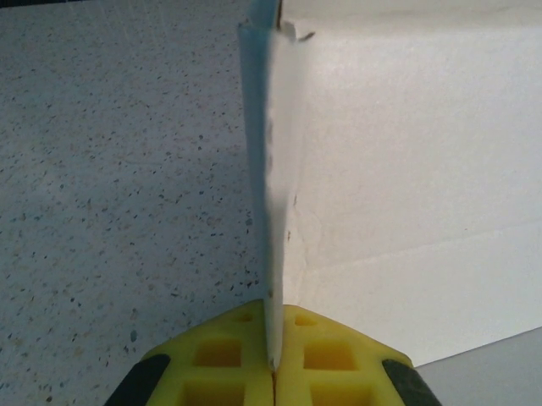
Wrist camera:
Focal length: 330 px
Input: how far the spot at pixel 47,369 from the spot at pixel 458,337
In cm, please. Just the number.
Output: 19.3
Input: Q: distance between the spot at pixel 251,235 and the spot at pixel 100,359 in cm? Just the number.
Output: 9.7
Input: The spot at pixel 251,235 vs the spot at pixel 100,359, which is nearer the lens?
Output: spot at pixel 100,359
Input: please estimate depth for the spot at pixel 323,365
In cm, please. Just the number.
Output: 7.0
